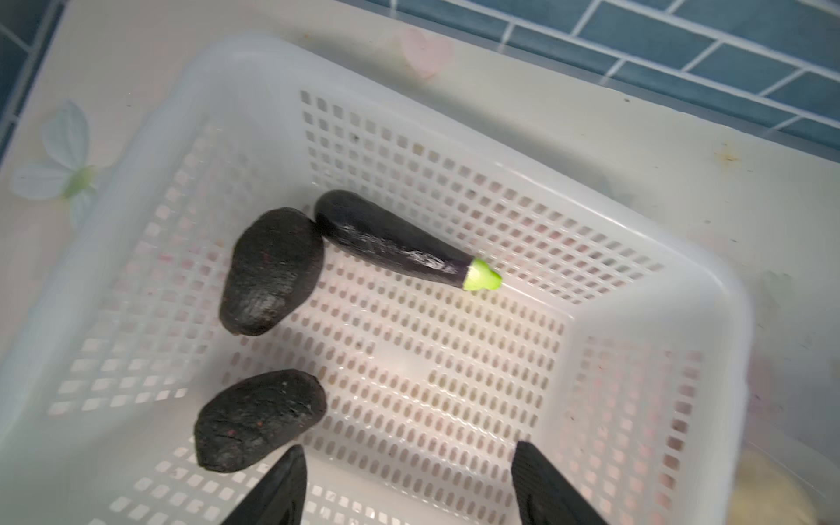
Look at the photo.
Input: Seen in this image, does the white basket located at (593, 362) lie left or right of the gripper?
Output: Right
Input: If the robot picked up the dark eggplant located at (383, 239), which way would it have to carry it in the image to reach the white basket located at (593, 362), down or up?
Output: Down
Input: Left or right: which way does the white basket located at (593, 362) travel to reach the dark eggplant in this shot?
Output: Left
